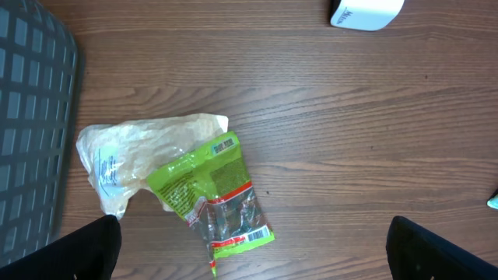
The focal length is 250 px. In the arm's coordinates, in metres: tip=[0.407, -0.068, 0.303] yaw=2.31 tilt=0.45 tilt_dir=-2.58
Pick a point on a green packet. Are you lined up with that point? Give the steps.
Green packet: at (201, 183)
Going straight down, the gripper lands at: (232, 160)
Error right in the picture ≈ -0.045 m
Error up in the picture ≈ -0.032 m
Picture right, in the arm's axes = (cos(yaw), sin(yaw)) = (cos(2.31), sin(2.31)) = (-0.674, 0.739)
Picture up, in the arm's axes = (-sin(yaw), cos(yaw)) = (-0.739, -0.674)
Move = error right × picture right + error up × picture up = -0.045 × (-0.674, 0.739) + (-0.032) × (-0.739, -0.674) = (0.054, -0.012) m
New position = tip + move = (0.407, -0.068) + (0.054, -0.012) = (0.461, -0.080) m
Distance to move = √(0.054² + (-0.012)²) = 0.055 m
Lined up (within 0.02 m)? 0.055 ≥ 0.02, so no
